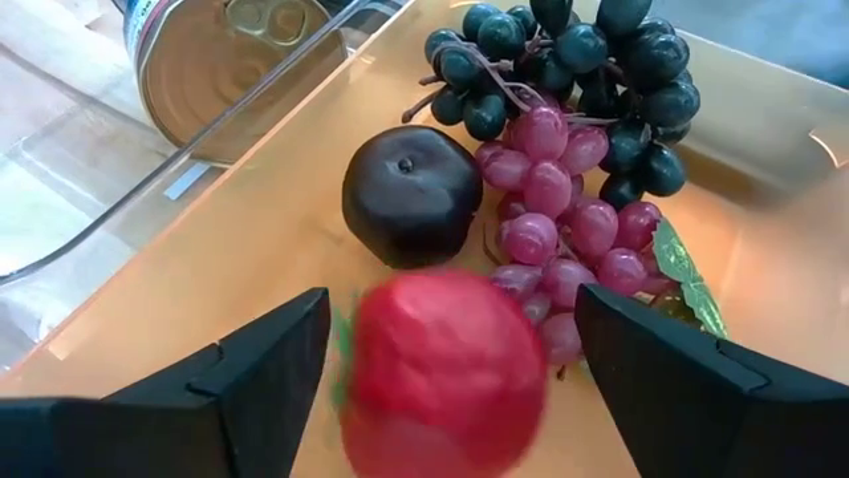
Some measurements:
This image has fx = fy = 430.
For a straight-on approach to the red strawberry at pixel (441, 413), shift the end effector 0.2 inches left and 1.1 inches down.
My fingers reach the small dark round fruit at pixel (414, 185) once I move 0.5 inches left, 0.7 inches up and 2.2 inches forward.
Looking through the camera, the red strawberry is about 4.4 inches away.
